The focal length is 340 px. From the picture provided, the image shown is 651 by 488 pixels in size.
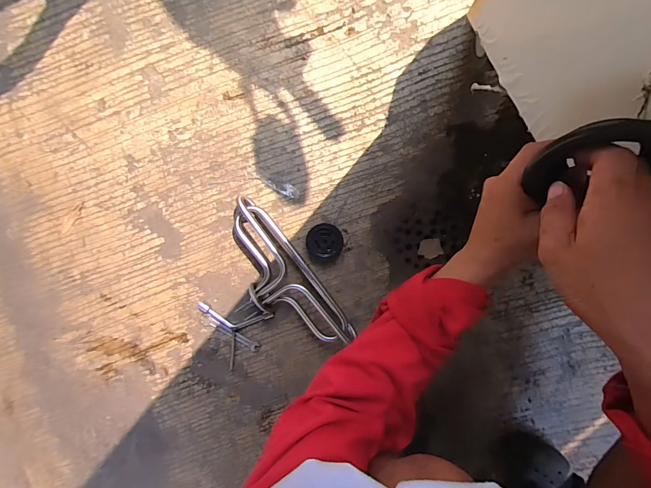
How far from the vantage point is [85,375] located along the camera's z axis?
656mm

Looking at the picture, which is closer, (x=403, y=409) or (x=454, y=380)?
(x=403, y=409)

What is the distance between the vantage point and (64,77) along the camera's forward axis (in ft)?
1.939

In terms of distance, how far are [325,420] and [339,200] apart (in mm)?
377

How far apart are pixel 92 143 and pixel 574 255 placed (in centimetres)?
70.9

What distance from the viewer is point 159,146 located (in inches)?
23.72

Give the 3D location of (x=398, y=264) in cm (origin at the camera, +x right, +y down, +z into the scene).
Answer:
(13.5, 3.7, 63.4)

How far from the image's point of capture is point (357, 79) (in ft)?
1.948

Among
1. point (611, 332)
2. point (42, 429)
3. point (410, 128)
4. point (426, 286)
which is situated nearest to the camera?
point (611, 332)

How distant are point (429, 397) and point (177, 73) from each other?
74.2cm

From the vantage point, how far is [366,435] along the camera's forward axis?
329 millimetres

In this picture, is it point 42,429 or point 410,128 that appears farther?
point 42,429

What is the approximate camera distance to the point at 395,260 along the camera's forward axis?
63.3 centimetres

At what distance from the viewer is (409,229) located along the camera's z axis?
0.631 metres

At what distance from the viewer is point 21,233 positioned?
0.626m

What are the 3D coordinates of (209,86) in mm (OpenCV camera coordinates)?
(-202, -274, 597)

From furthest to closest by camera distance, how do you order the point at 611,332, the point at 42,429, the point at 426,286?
the point at 42,429
the point at 426,286
the point at 611,332

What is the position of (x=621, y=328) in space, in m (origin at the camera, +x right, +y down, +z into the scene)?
(0.192, 0.055, 0.222)

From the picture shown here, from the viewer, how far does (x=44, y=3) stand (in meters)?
0.575

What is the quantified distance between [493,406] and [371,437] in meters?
0.422

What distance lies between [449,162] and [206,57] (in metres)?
0.462

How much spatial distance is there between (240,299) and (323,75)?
0.426 meters

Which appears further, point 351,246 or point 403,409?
point 351,246
